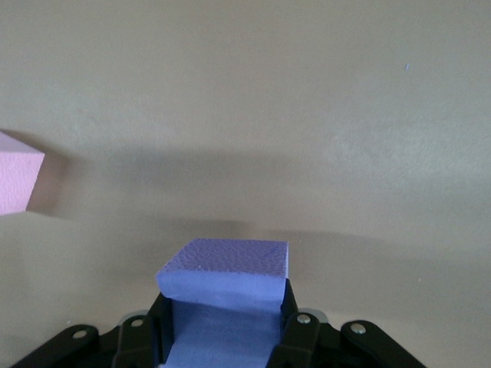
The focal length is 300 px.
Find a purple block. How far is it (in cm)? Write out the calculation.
Position in the image: (224, 284)
Edge pixels: (173, 303), (281, 303)
Apparent size = 281 - 173 = 108 px
True size ≈ 5.0 cm
Distance = focal length * true size / apparent size = 300 * 5.0 / 108 = 13.9 cm
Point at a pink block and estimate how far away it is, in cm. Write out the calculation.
Position in the image: (21, 161)
Edge pixels: (22, 142), (22, 211)
Apparent size = 211 - 142 = 69 px
True size ≈ 6.4 cm
Distance = focal length * true size / apparent size = 300 * 6.4 / 69 = 27.8 cm
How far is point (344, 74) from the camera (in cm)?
23.4
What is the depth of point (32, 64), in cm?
27.0
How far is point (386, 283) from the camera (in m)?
0.242
